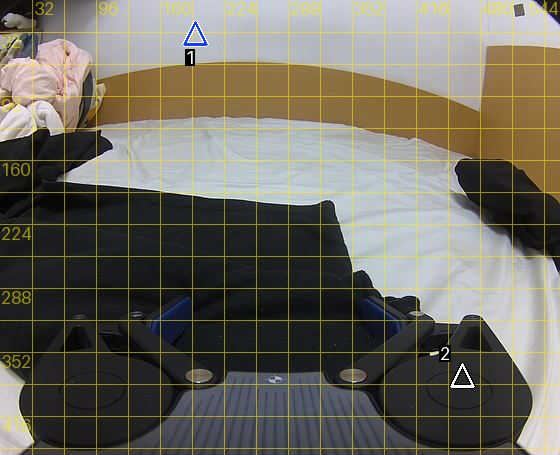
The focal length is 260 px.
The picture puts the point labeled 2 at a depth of 4.5 centimetres.
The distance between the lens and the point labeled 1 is 59.5 centimetres.
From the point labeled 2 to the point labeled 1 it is 95.7 centimetres.
